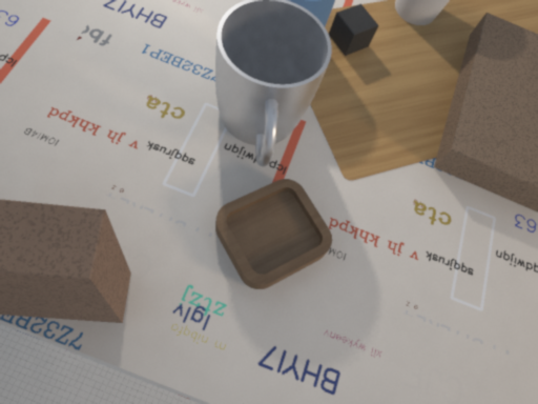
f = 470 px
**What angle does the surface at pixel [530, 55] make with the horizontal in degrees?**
about 0 degrees

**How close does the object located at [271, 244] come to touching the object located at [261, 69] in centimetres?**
about 1.8 centimeters

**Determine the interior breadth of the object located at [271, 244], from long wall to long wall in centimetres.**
about 5.9 centimeters

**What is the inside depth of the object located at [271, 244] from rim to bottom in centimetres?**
about 0.8 centimeters

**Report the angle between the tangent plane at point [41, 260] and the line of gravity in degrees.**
about 90 degrees

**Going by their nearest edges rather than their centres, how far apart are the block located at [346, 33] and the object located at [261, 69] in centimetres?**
about 8.0 centimeters

